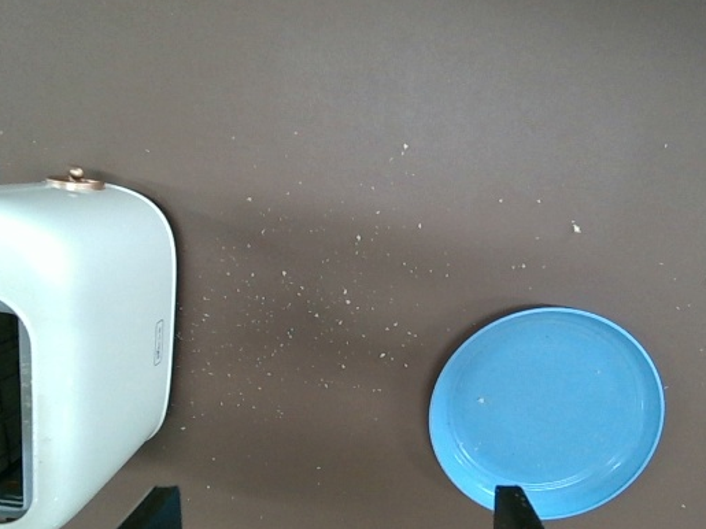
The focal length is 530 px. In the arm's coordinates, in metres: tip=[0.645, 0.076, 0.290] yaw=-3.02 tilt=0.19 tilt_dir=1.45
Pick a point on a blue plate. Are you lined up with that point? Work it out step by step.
Blue plate: at (547, 411)
Going straight down, the gripper lands at: (375, 276)
Gap right in the picture ≈ 0.149 m
Gap up in the picture ≈ -0.123 m
Picture right, in the arm's axes = (cos(yaw), sin(yaw)) = (cos(-3.02), sin(-3.02)) = (-0.993, -0.121)
Picture up, in the arm's axes = (-sin(yaw), cos(yaw)) = (0.121, -0.993)
Move = gap right × picture right + gap up × picture up = 0.149 × (-0.993, -0.121) + (-0.123) × (0.121, -0.993) = (-0.163, 0.104) m
Goal = tip + move = (0.645, 0.076) + (-0.163, 0.104) = (0.482, 0.180) m
Distance to move = √((-0.163)² + 0.104²) = 0.193 m
Lined up (within 0.02 m)? 0.193 ≥ 0.02, so no
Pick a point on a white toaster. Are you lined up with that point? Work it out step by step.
White toaster: at (45, 372)
Going straight down, the gripper lands at: (375, 276)
Gap right in the picture ≈ -0.184 m
Gap up in the picture ≈ -0.015 m
Picture right, in the arm's axes = (cos(yaw), sin(yaw)) = (cos(-3.02), sin(-3.02)) = (-0.993, -0.121)
Picture up, in the arm's axes = (-sin(yaw), cos(yaw)) = (0.121, -0.993)
Move = gap right × picture right + gap up × picture up = -0.184 × (-0.993, -0.121) + (-0.015) × (0.121, -0.993) = (0.181, 0.037) m
Goal = tip + move = (0.645, 0.076) + (0.181, 0.037) = (0.826, 0.113) m
Distance to move = √(0.181² + 0.037²) = 0.185 m
Lined up (within 0.02 m)? 0.185 ≥ 0.02, so no
